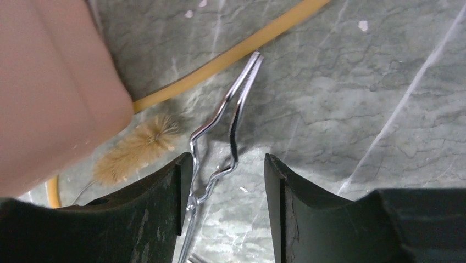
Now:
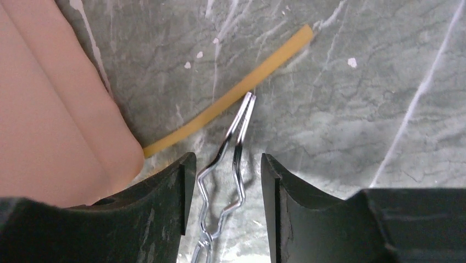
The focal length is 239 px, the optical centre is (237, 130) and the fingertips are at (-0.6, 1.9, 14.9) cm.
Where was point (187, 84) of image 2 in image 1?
[186, 35]
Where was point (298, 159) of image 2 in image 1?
[293, 126]
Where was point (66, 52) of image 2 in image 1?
out of view
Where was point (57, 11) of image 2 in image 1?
out of view
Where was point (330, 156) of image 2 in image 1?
[326, 126]
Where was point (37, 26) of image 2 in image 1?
out of view
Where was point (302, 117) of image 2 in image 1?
[303, 81]
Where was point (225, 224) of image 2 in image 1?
[213, 189]
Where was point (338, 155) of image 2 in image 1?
[334, 124]
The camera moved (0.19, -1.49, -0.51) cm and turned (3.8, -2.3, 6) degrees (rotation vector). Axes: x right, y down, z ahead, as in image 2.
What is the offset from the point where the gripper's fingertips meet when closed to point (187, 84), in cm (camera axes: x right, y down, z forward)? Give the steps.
Same point in image 1: (186, 35)
Lens distortion: small
Corrected for the turn = (186, 35) rotated by (-3.8, 2.3, -6) degrees = (188, 59)
Parallax in y = 59 - 84 = -25 px
Pixels from centre = 59 - 130 = -71 px
Depth = (focal length * move down - pixels from centre * move ahead) / parallax = (239 * (-1.49) - (-71) * (-0.51)) / (-25) = (-356.11 - 36.21) / (-25) = -392.32 / (-25) = 15.7 cm
Right of the camera = (x - centre x) * depth / focal length = (187 - 237) * 15.7 / 239 = -3.3 cm
Down from the camera = (y - centre y) * depth / focal length = (84 - 130) * 15.7 / 239 = -3.0 cm
From the fingertips = (right, down, depth) - fingertips = (-3.3, -3.0, 15.7) - (-0.6, 1.9, 14.9) = (-2.7, -4.9, 0.8) cm
Is that point where the fingertips would close? no
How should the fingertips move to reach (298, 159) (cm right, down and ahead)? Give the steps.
Same point in image 1: (293, 126)
Lens distortion: small
Corrected for the turn = (293, 126) rotated by (-3.8, 2.3, -6) degrees = (303, 135)
Parallax in y = 135 - 159 = -24 px
Pixels from centre = 135 - 130 = 5 px
Depth = (focal length * move down - pixels from centre * move ahead) / parallax = (239 * (-1.49) - 5 * (-0.51)) / (-24) = (-356.11 - (-2.55)) / (-24) = -353.56 / (-24) = 14.7 cm
Right of the camera = (x - centre x) * depth / focal length = (298 - 237) * 14.7 / 239 = 3.8 cm
Down from the camera = (y - centre y) * depth / focal length = (159 - 130) * 14.7 / 239 = 1.8 cm
From the fingertips = (right, down, depth) - fingertips = (3.8, 1.8, 14.7) - (-0.6, 1.9, 14.9) = (4.4, -0.1, -0.2) cm
Is that point where the fingertips would close? maybe
